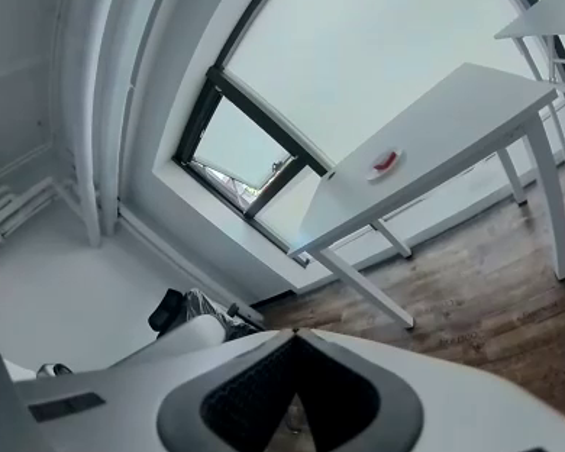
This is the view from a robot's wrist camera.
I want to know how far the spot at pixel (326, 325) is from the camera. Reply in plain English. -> It's 1.39 metres away.
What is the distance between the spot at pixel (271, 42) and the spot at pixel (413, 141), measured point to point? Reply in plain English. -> Approximately 1.04 metres.
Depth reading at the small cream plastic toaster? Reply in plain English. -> No small cream plastic toaster in view, so I can't say.
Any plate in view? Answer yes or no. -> yes
